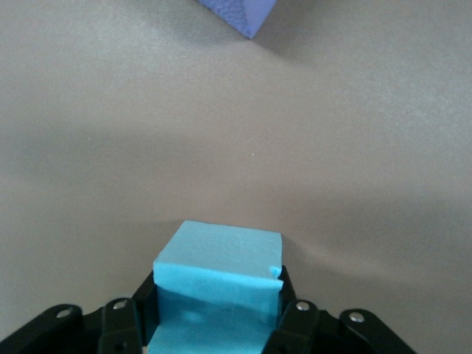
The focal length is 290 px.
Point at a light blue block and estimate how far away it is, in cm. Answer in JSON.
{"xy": [217, 272], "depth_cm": 12.8}
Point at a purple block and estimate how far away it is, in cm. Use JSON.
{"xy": [246, 15], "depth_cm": 12.6}
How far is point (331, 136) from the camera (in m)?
0.164
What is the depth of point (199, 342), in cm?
13.7
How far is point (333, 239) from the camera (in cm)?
17.5
